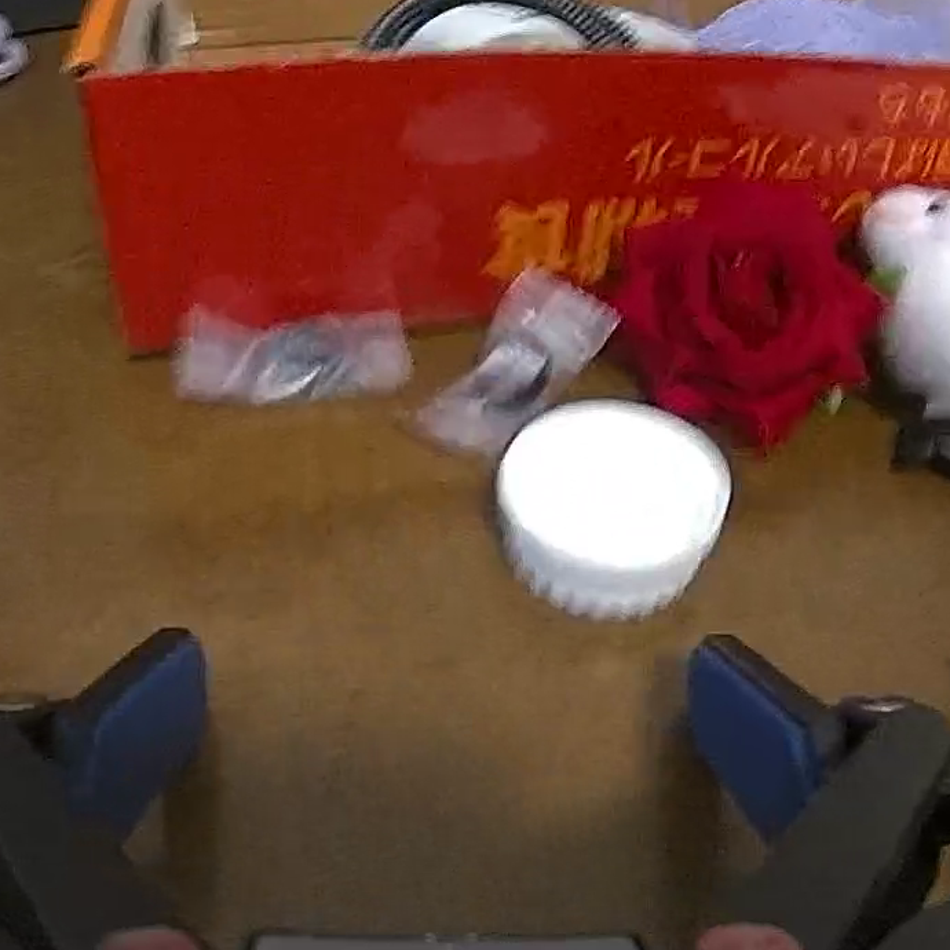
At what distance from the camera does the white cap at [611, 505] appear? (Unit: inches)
7.0 inches

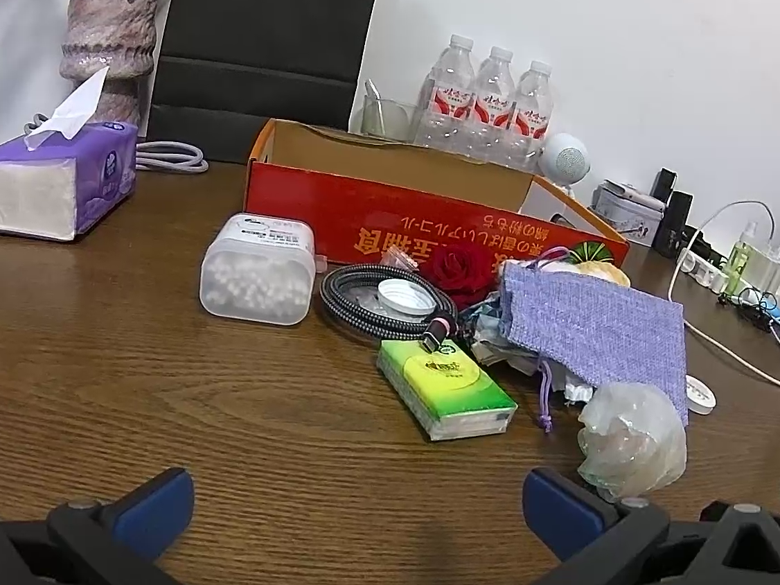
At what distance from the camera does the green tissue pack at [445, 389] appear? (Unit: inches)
9.9 inches

